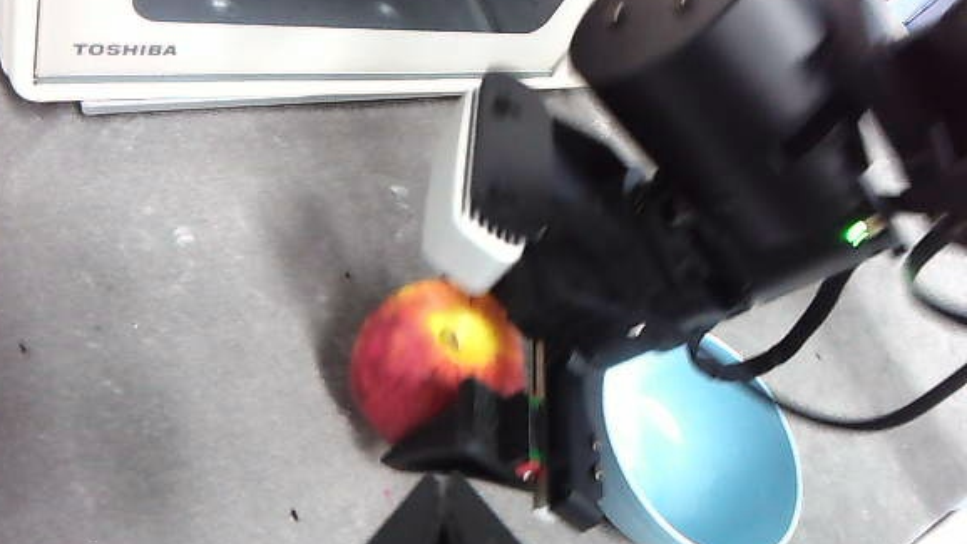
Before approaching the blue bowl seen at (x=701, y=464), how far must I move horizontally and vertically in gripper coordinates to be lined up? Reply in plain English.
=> To center the blue bowl seen at (x=701, y=464) on the tool axis, the gripper moves 140 mm right and 154 mm down.
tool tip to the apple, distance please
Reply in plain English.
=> The gap between the jaw tips and the apple is about 188 mm.
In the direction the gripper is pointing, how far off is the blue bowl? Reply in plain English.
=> The axial distance from the jaws to the blue bowl is 256 mm.
